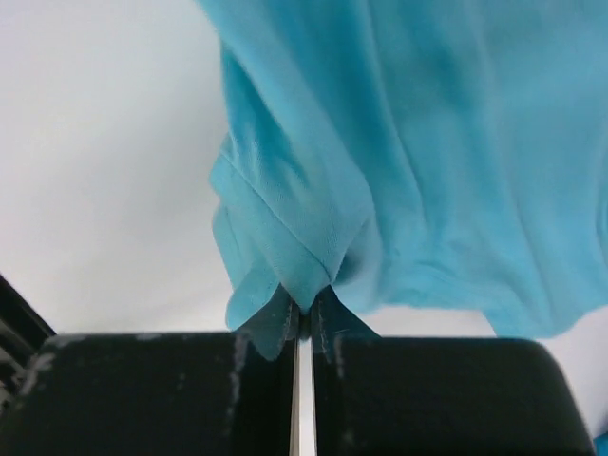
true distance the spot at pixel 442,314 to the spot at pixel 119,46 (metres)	0.322
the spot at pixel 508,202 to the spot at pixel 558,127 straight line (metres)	0.056
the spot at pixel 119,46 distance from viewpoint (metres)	0.229
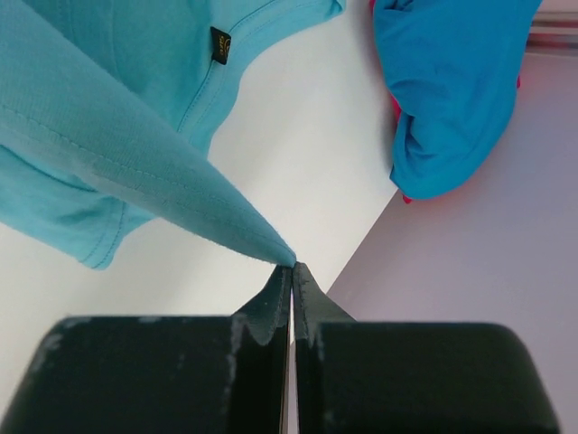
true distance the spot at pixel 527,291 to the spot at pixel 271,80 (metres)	0.288
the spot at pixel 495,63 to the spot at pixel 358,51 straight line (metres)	0.111
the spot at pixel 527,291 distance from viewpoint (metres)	0.295
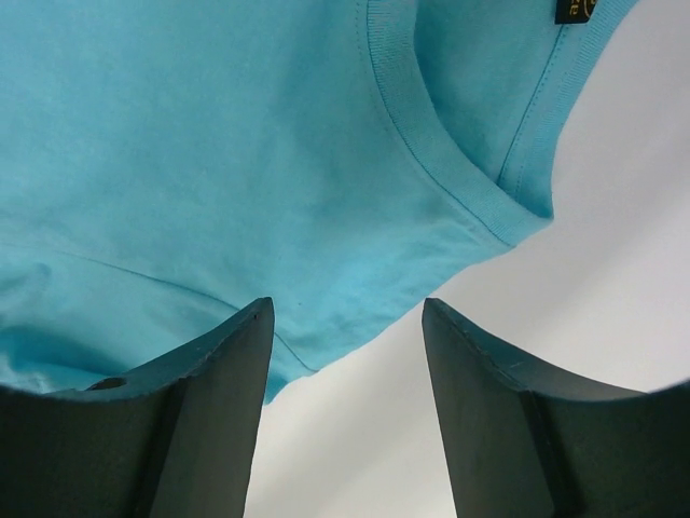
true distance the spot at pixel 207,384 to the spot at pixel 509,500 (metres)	0.061
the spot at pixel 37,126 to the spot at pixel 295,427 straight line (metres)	0.216
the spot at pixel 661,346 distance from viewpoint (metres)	0.239
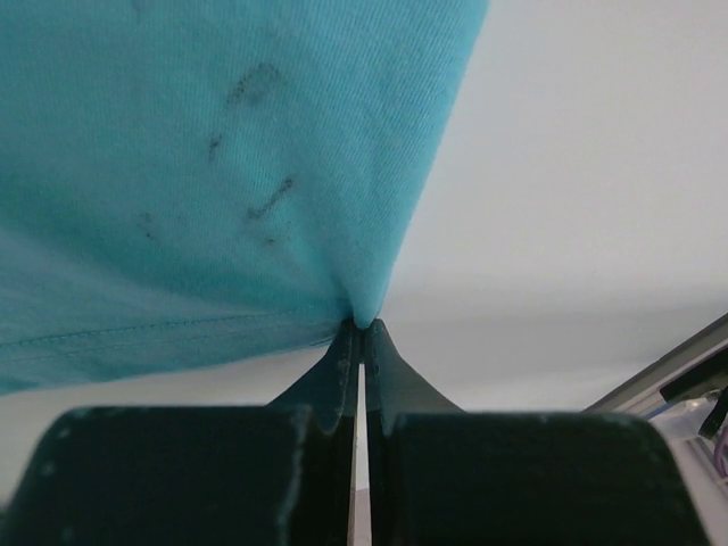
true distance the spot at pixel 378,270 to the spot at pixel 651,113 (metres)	0.079
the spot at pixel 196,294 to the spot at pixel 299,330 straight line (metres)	0.036
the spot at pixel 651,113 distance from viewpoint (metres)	0.107
